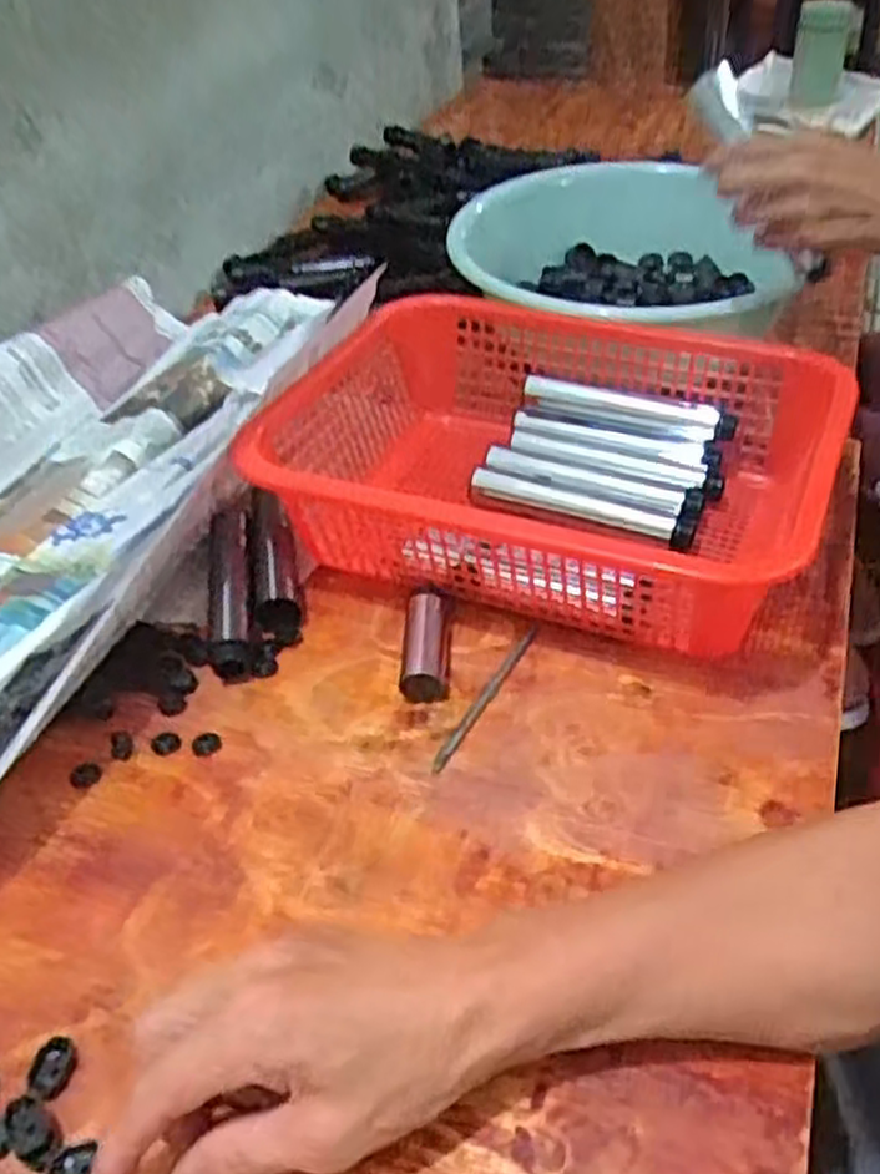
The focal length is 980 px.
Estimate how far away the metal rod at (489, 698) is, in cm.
54.2
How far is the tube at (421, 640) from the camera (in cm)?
56.2
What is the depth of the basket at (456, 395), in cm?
63.7
